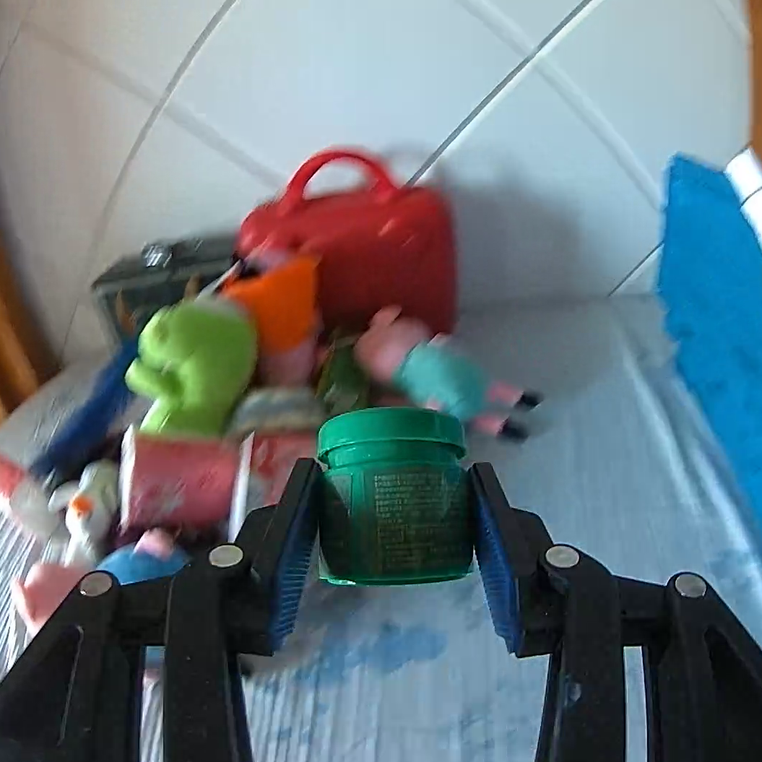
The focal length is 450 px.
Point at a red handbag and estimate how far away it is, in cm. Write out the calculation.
Pixel: (381, 240)
Endpoints: (238, 239), (453, 241)
Size in pixels = √((453 - 238)² + (241 - 239)²) = 215 px
True size ≈ 27.8 cm
Distance = focal length × true size / size in pixels = 450 × 27.8 / 215 = 58.2 cm
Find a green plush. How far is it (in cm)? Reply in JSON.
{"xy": [196, 361], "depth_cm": 39.4}
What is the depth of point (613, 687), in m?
0.043
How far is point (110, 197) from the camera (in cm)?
61.9
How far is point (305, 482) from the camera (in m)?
0.100
